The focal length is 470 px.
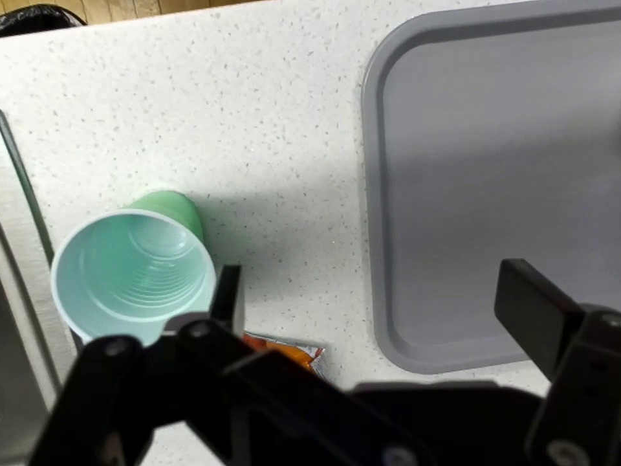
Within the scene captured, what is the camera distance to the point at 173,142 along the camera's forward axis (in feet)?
1.170

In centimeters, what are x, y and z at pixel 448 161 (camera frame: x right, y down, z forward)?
(11.1, -5.8, 39.0)

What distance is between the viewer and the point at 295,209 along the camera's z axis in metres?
0.388

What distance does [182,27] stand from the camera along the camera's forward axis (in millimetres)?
332

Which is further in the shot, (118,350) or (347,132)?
(347,132)

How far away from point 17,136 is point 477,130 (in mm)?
354

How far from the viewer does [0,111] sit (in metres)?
0.332

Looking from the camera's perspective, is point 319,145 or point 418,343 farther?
point 418,343

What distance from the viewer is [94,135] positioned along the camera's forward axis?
0.347 m

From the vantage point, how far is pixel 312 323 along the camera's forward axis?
425 mm

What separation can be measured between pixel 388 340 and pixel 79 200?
0.930 ft

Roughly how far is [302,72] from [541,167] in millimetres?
214

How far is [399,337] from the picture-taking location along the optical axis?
436mm

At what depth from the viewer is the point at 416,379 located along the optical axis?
0.460 meters

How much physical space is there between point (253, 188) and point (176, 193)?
6.1 cm

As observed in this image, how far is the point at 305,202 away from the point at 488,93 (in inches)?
6.55

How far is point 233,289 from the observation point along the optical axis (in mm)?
140

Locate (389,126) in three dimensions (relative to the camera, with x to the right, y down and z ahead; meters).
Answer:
(0.061, -0.084, 0.374)

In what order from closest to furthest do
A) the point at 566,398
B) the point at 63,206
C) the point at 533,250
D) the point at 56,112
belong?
the point at 566,398 → the point at 56,112 → the point at 63,206 → the point at 533,250

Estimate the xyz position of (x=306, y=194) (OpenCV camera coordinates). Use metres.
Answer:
(-0.004, -0.031, 0.385)

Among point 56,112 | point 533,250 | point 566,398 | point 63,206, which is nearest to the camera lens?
point 566,398

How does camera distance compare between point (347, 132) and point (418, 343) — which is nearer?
point (347, 132)

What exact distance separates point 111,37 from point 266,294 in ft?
0.768
